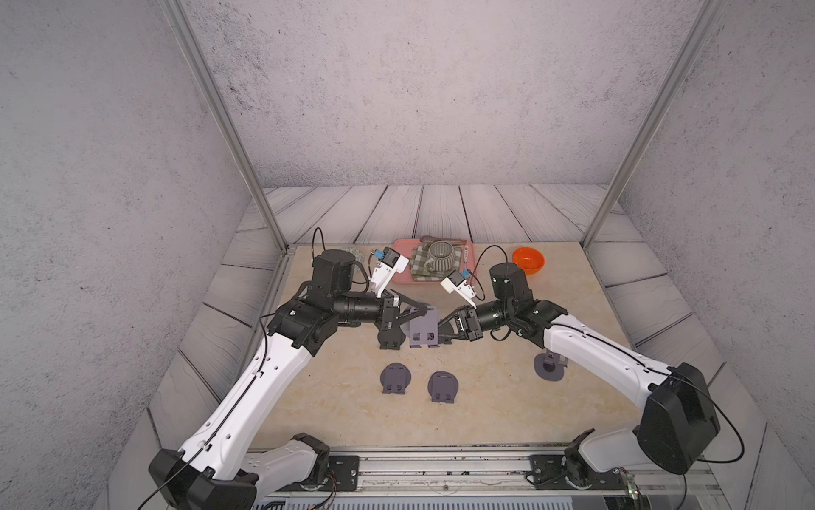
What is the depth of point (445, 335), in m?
0.684
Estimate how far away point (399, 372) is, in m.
0.901
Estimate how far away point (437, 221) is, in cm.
119.5
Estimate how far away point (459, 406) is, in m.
0.851
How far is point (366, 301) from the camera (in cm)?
56.9
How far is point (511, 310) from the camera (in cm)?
63.0
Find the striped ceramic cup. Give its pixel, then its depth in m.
(442, 259), 1.081 m
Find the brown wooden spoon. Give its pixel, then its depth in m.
(428, 239), 1.240 m
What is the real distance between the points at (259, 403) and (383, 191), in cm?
81.4
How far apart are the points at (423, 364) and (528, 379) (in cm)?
29.6
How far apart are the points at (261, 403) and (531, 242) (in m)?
1.103
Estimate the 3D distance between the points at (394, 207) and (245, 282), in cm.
54.6
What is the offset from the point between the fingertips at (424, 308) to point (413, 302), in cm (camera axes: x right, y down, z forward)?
-2.2, -1.4, -1.8
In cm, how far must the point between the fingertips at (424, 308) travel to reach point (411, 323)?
3.9
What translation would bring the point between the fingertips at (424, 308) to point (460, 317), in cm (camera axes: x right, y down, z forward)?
7.4, 2.1, 2.7
